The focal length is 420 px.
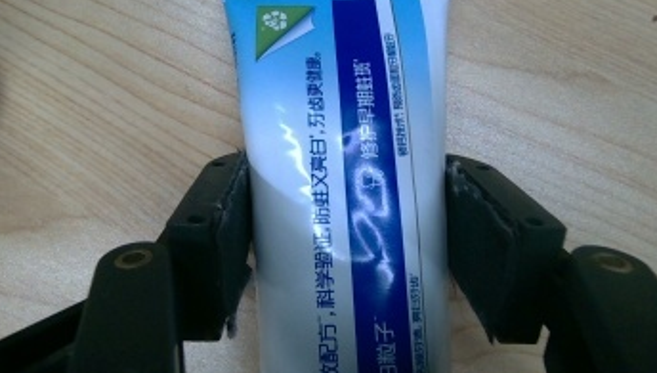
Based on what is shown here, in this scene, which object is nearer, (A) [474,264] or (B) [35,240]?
(A) [474,264]

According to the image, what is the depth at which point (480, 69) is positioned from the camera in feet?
0.368

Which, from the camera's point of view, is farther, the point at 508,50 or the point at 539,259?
the point at 508,50

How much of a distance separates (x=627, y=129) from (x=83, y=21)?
0.492 feet

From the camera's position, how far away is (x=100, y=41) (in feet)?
0.354

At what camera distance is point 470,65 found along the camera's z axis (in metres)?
0.112

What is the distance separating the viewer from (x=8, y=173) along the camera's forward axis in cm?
10.6

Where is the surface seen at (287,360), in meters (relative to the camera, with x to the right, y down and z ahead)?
(-0.008, 0.035, 0.085)

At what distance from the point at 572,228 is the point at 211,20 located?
111mm

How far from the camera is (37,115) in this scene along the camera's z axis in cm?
10.7

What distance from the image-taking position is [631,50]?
11.4cm

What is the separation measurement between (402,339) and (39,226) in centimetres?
9.5

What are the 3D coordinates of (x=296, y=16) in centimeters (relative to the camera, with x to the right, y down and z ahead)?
(-0.8, -4.1, 9.8)

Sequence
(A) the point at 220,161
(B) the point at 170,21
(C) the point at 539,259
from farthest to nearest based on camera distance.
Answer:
(B) the point at 170,21, (A) the point at 220,161, (C) the point at 539,259

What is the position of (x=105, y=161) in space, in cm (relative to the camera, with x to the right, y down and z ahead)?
(-5.9, -0.7, 10.7)

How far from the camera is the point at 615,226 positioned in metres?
0.113

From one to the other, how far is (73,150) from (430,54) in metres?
0.095

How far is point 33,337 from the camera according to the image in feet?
0.199

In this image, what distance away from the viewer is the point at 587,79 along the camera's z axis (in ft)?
0.373

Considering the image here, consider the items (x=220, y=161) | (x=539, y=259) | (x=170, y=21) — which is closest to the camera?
(x=539, y=259)

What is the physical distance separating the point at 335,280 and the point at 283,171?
25 mm

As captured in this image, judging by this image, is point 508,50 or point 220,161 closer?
point 220,161
